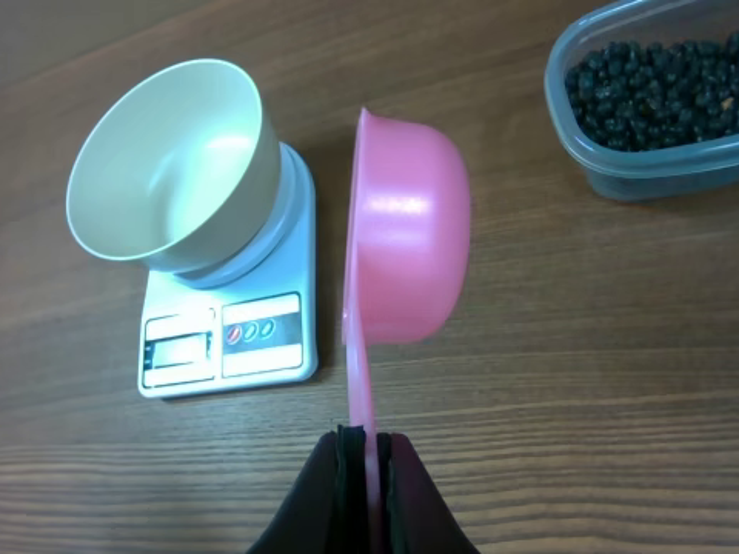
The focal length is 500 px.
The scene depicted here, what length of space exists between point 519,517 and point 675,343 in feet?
0.436

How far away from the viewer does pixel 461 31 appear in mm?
432

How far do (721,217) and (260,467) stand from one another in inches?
13.24

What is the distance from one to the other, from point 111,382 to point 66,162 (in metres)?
0.297

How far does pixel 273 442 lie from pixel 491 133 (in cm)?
27.9

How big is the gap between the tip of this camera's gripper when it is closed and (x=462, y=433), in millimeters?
228

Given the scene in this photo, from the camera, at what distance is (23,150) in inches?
24.11

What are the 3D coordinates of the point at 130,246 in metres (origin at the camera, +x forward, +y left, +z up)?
(0.371, 0.179, 0.022)

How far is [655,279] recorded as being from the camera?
0.989 ft

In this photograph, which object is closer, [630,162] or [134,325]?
[630,162]

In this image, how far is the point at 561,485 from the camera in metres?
0.278

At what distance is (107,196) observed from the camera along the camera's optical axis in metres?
0.386

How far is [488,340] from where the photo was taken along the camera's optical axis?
323 mm

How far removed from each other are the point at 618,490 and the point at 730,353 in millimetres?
98

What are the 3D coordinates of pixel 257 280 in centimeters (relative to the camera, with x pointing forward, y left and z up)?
(37.7, 8.4, -0.3)

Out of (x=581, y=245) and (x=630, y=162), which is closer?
(x=630, y=162)

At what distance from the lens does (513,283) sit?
331mm

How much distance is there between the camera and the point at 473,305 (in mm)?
335

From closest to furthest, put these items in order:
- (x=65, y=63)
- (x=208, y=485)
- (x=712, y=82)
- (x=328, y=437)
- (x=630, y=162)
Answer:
(x=328, y=437), (x=630, y=162), (x=712, y=82), (x=208, y=485), (x=65, y=63)

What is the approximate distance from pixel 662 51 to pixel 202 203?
13.51 inches

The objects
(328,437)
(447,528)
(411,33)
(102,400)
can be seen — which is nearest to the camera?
(447,528)

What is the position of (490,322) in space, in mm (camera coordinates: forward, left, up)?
(327, -79, -30)

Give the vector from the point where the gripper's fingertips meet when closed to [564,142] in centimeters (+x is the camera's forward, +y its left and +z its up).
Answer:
(18.7, -11.1, 11.1)

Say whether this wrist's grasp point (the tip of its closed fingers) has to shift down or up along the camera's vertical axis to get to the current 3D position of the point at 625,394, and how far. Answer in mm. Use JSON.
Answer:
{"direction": "down", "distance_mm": 32}

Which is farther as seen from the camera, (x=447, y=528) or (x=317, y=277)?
(x=317, y=277)

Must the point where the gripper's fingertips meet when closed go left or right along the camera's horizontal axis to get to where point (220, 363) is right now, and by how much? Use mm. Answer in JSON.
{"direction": "left", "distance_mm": 108}

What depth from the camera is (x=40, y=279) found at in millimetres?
505
